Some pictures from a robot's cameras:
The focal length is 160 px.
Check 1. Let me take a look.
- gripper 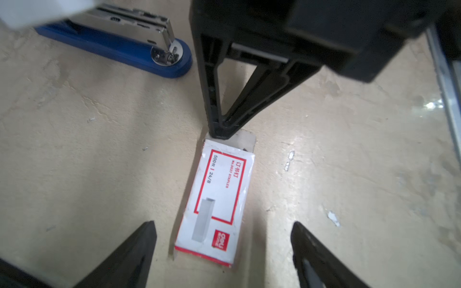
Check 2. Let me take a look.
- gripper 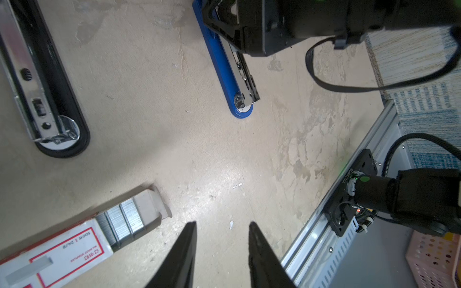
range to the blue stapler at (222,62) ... 21.4 cm
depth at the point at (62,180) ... 14.7 cm
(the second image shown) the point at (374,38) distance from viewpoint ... 42.4 cm
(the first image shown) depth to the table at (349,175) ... 13.0 cm
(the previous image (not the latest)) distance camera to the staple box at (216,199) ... 11.1 cm
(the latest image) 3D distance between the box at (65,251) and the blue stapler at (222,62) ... 24.1 cm
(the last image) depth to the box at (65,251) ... 13.7 cm
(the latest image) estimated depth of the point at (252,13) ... 10.2 cm
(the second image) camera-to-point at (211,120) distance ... 21.3 cm
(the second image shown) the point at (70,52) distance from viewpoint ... 15.2 cm
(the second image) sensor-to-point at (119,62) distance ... 16.9 cm
